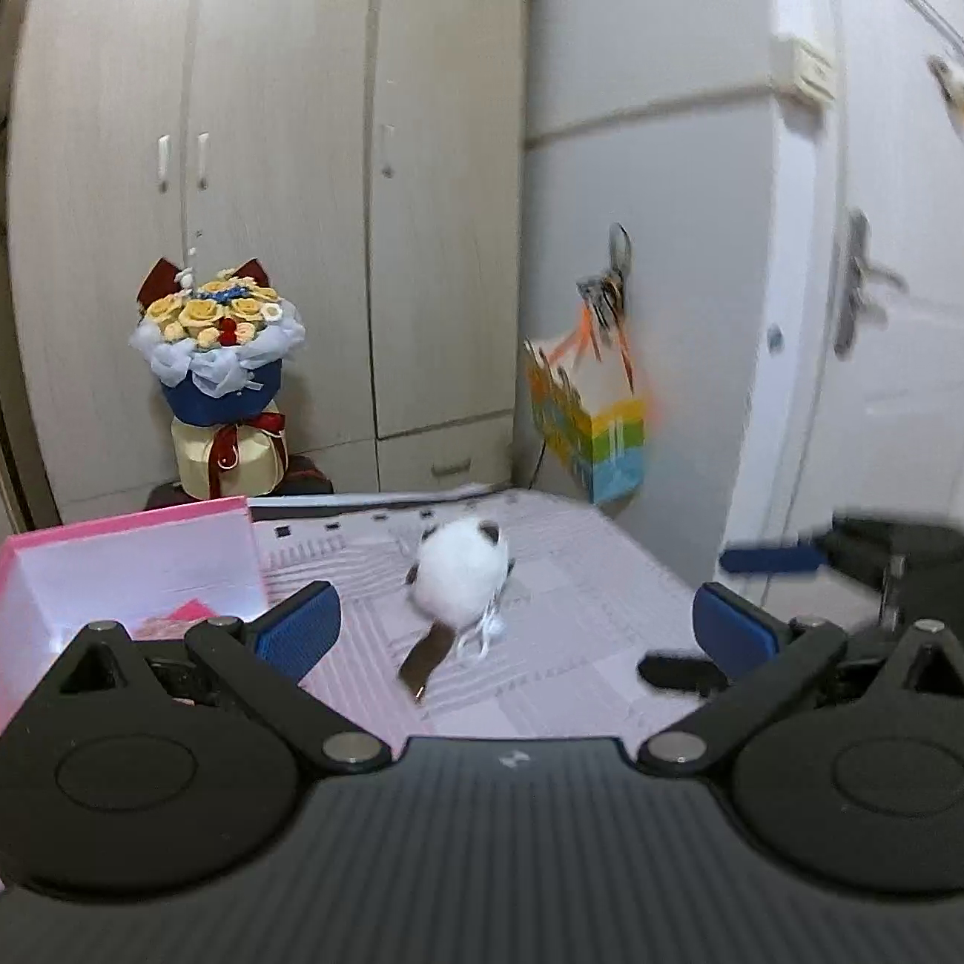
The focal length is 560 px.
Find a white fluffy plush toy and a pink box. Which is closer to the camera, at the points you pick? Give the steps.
White fluffy plush toy: at (457, 577), depth ≈ 39.5 cm
Pink box: at (132, 570), depth ≈ 33.6 cm
Comparison: 33.6 < 39.5
Closer: pink box
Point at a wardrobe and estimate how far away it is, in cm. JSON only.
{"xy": [342, 145], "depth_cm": 88.9}
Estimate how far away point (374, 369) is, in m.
1.100
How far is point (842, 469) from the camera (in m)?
0.856
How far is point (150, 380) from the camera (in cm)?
85.6
